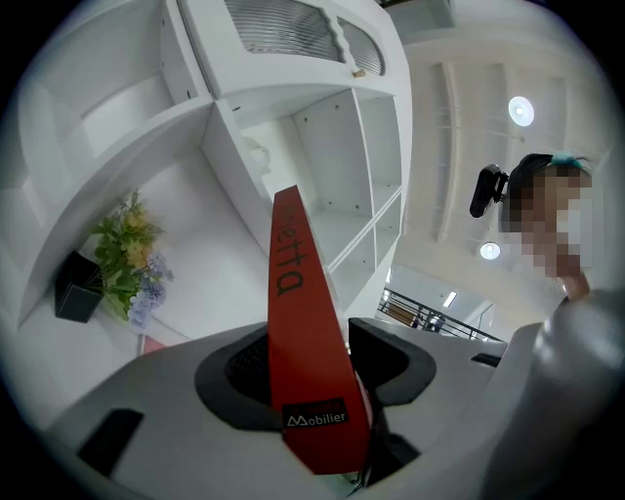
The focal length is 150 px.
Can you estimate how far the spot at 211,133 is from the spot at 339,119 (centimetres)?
32.0 centimetres
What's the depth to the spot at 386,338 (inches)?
About 2.5 inches.
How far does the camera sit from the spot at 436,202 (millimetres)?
Around 4007 millimetres.
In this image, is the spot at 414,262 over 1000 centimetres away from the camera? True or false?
False.
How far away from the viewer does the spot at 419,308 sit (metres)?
3.900 metres or so.
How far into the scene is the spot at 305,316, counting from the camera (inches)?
Somewhere near 3.2 inches.
